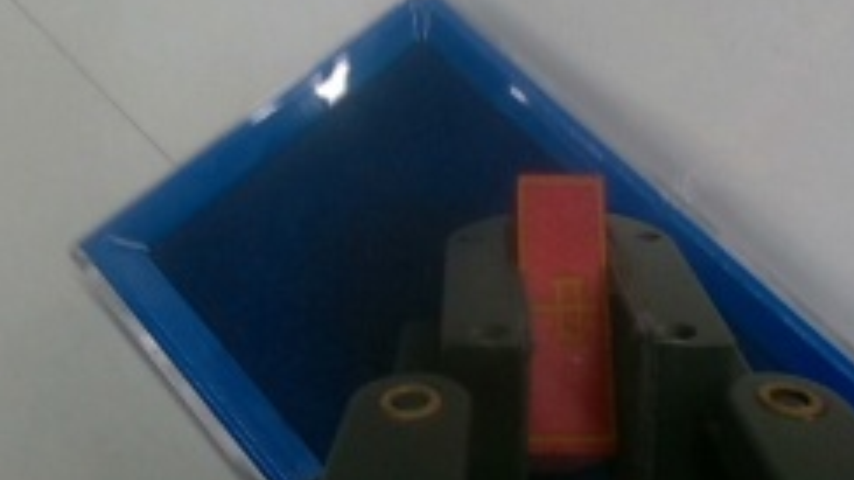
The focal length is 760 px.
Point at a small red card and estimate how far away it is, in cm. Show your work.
Location: (561, 306)
Opposite edges: (559, 175), (570, 459)
Span in pixels = √((570 − 559)² + (459 − 175)²) = 284 px
Physical span ≈ 3.4 cm
Distance from the camera = focal length × physical span ÷ span in pixels = 760 × 3.4 ÷ 284 = 9.1 cm
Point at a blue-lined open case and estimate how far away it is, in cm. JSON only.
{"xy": [323, 240], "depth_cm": 13.5}
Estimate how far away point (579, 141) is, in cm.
14.0
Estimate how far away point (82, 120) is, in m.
0.161
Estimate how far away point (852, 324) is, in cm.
14.6
